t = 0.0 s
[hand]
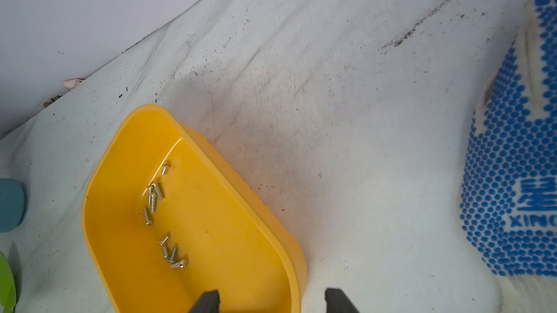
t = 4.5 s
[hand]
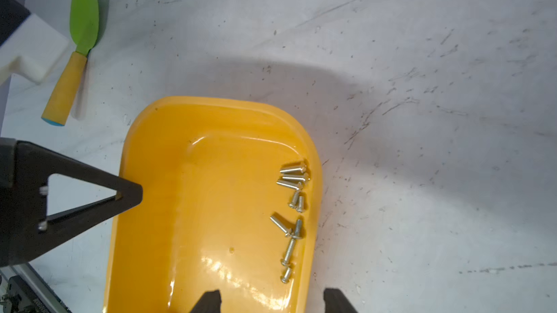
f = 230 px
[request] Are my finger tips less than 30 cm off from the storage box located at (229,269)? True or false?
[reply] true
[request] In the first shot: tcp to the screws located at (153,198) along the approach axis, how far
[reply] about 19.2 cm
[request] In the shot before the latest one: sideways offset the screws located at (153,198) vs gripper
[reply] left: 15.6 cm
